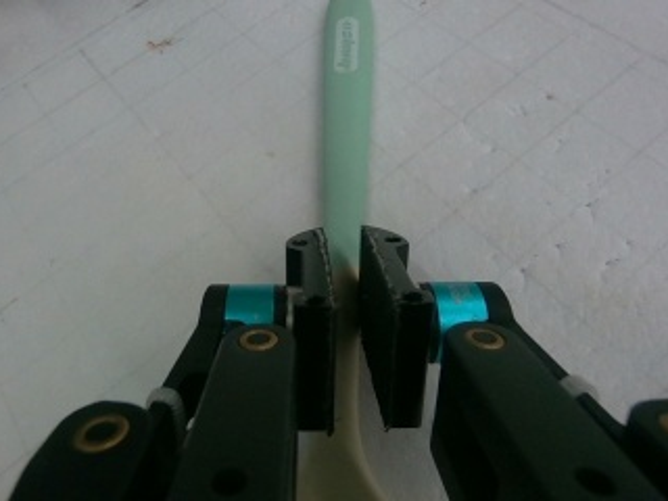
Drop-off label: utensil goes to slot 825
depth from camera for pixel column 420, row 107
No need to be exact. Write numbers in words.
Fourteen centimetres

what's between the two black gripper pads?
the pale cream neck of a utensil

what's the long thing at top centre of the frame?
a mint-green handle

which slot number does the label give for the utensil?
The label gives slot 825.

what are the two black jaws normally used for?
They're used to grip and hold objects.

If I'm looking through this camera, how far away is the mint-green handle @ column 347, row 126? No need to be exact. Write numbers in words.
Thirteen centimetres

